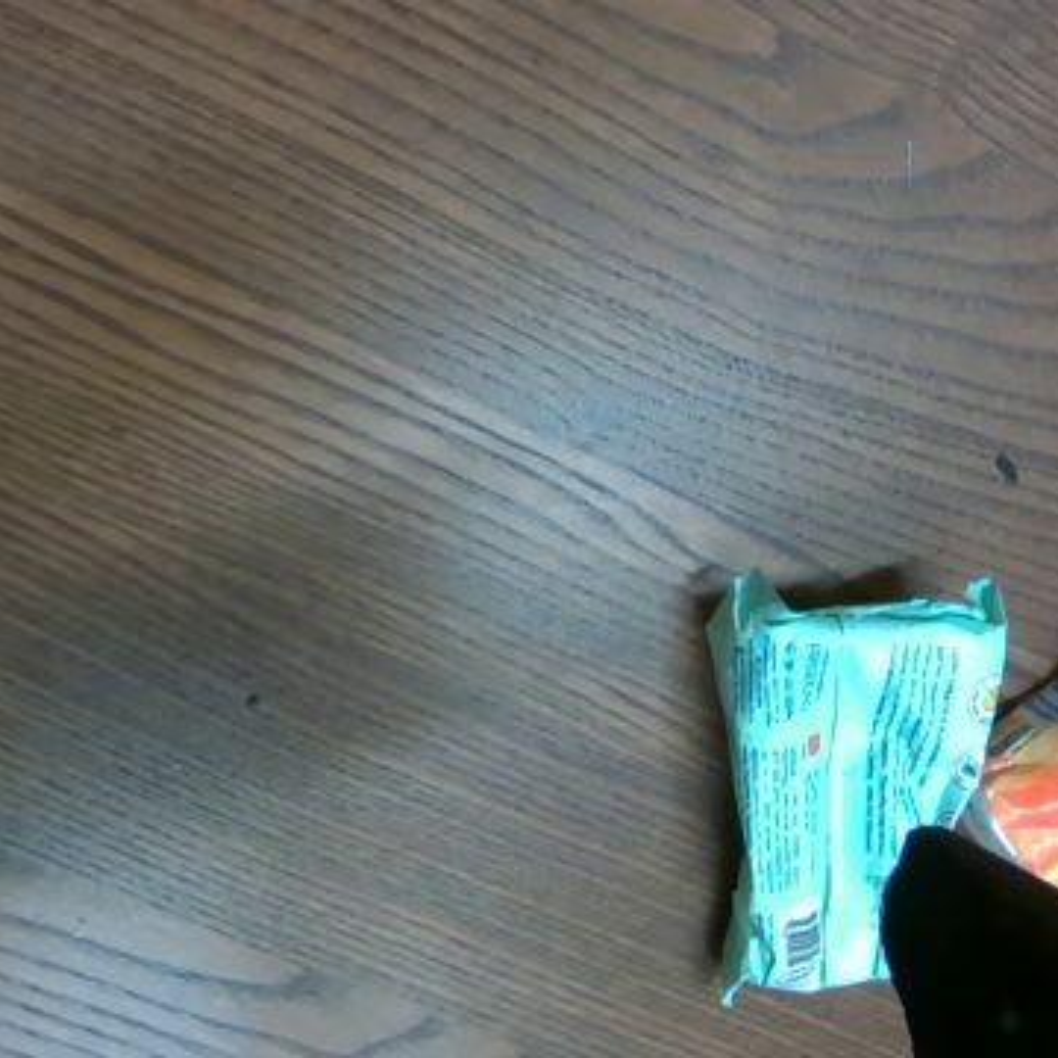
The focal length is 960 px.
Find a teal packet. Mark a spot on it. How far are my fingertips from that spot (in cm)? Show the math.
Where the fingertips would meet: pixel (415, 870), depth: about 9.5 cm
Teal packet: pixel (862, 686), depth: about 23.4 cm
Forward = object depth - fingertip depth = 23.4 - 9.5 = 13.9 cm
Right of the fingertips: about 10.9 cm
Down from the fingertips: about 0.4 cm
Straight-line distance = sqrt(forward^2 + right^2 + down^2) = sqrt(13.9^2 + 10.9^2 + 0.4^2) = 17.7 cm
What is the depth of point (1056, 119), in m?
0.258
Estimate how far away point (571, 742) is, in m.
0.265
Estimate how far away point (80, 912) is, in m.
0.259
